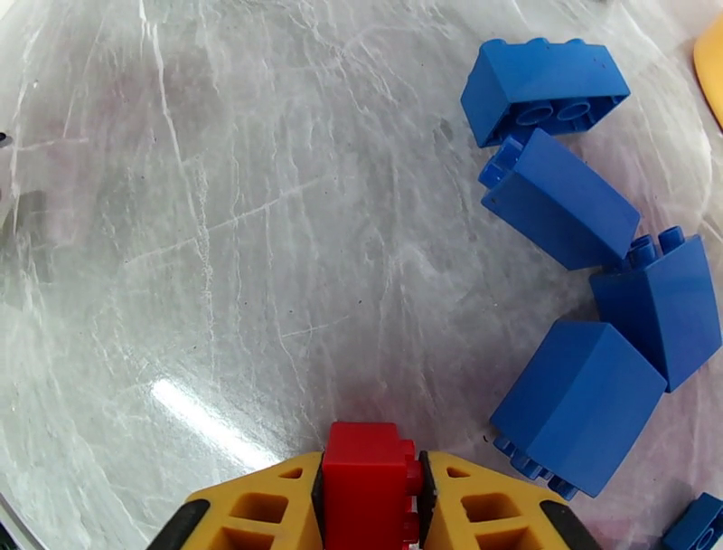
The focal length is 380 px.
How far does the camera sit from point <186, 251> (metres)? -> ~0.112 metres
Which is nearer to us in this shot, point <481, 175> or point <243, 495>? -> point <243, 495>
What's the z-distance of point <628, 71> from the camera (metres)? -> ~0.118 metres
